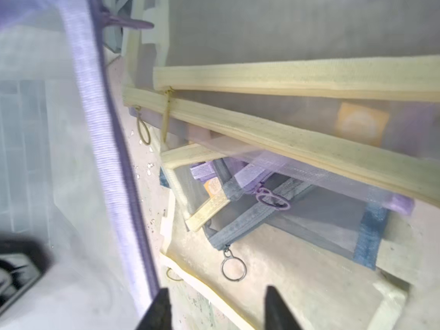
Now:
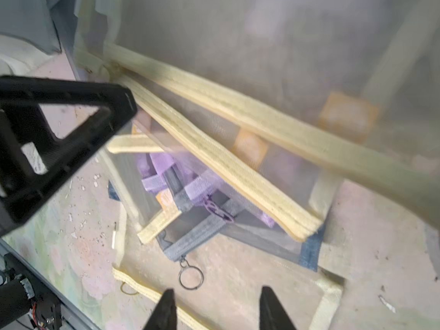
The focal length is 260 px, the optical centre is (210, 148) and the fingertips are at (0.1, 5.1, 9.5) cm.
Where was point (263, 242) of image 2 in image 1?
[313, 236]
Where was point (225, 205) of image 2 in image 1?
[278, 189]
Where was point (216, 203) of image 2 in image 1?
[269, 188]
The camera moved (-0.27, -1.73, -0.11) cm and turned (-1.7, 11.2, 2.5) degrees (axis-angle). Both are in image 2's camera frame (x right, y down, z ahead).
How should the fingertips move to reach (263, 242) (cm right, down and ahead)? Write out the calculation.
In image 1: (313, 236)
Lens distortion: small
Corrected for the turn = (313, 236) rotated by (1.7, -11.2, -2.5) degrees = (260, 220)
Shift in y = 220 - 242 = -22 px
Pixels from centre = 220 - 148 = 72 px
Depth = (focal length × move down - pixels from centre × move ahead) / shift = (260 × (-1.73) - 72 × (-0.11)) / (-22) = (-449.8 - (-7.92)) / (-22) = -441.88 / (-22) = 20.1 cm
Right of the camera ≈ 4.1 cm
Down from the camera ≈ 6.8 cm
Offset = (right, down, depth) - fingertips = (4.1, 6.8, 20.1) - (0.1, 5.1, 9.5) = (4.0, 1.7, 10.6) cm
If I closed now, would that point be between the fingertips? no
